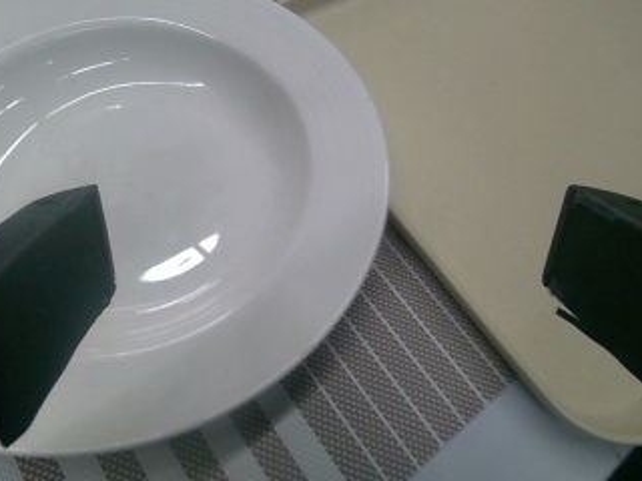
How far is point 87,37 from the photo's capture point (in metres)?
0.20

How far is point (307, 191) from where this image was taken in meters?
0.18

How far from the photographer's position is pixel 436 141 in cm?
22.2

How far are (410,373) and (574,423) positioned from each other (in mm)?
63

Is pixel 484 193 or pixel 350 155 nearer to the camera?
pixel 350 155

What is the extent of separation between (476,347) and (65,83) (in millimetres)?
220

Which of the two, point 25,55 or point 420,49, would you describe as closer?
point 25,55

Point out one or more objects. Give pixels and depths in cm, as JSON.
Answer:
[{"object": "striped mat", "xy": [378, 391], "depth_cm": 17.2}]

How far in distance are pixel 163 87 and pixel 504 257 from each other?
0.18 m

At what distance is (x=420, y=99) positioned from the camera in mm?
232

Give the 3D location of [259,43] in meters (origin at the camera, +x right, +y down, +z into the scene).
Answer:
(-0.029, -0.093, 0.202)

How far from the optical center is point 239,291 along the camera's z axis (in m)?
0.17

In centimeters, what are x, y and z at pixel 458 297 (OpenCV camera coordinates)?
(5.8, 2.4, 18.6)

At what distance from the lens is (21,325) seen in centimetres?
6.1

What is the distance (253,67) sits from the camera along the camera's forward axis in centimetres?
20.1

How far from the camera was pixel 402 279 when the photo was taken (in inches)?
7.64

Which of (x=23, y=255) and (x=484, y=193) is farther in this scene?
(x=484, y=193)

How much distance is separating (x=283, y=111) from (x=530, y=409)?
0.16 meters
